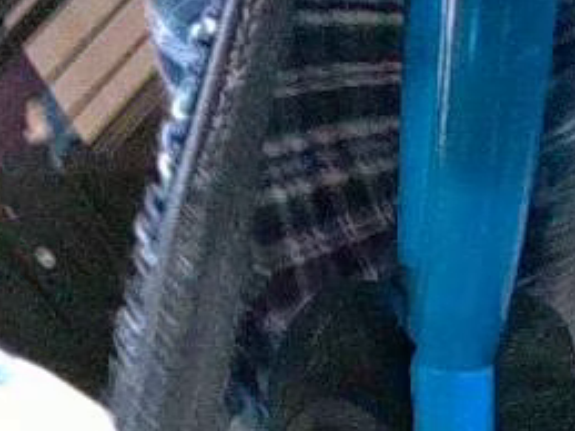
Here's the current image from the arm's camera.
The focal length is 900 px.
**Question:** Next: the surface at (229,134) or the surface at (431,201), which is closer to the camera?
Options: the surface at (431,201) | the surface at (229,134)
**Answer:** the surface at (431,201)

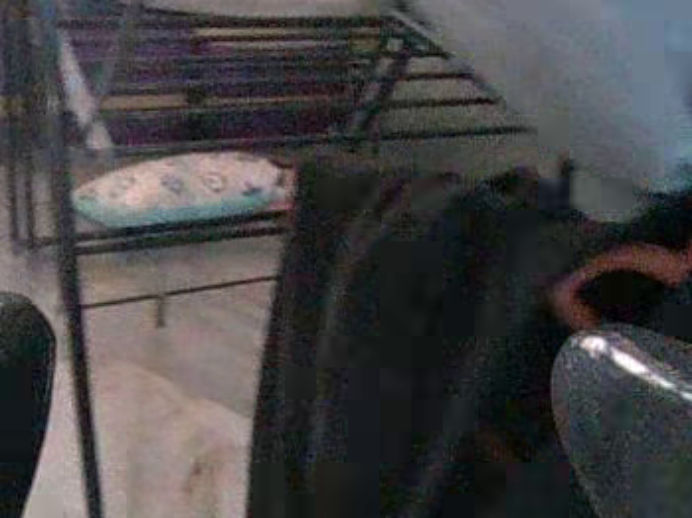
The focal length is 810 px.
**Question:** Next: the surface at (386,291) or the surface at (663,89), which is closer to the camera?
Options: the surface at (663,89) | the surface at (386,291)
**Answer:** the surface at (663,89)

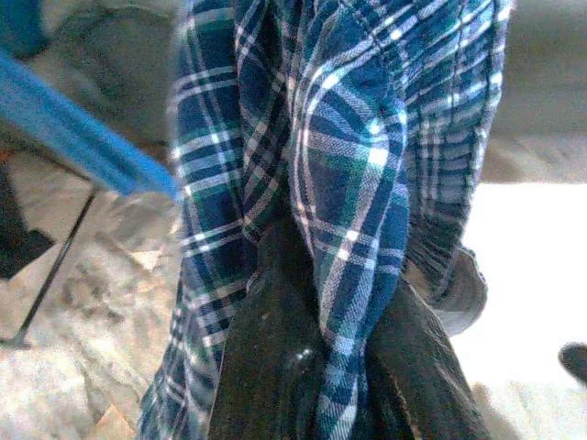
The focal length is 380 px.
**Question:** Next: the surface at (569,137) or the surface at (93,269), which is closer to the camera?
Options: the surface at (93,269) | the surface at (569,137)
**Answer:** the surface at (569,137)

